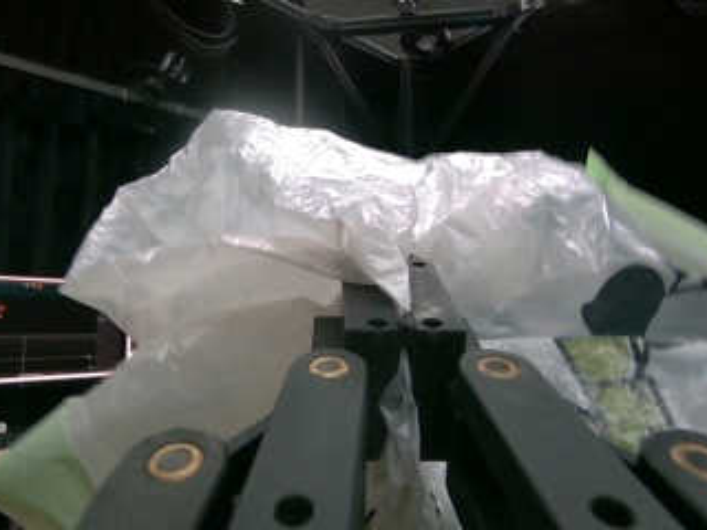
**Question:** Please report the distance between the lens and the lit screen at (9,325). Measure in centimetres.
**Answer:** 150

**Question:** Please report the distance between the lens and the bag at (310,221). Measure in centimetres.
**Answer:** 12

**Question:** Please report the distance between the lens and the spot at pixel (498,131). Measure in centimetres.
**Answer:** 174

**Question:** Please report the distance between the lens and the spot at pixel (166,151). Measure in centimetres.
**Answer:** 212

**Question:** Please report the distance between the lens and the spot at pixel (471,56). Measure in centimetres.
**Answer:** 177

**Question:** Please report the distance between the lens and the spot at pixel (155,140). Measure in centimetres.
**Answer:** 210

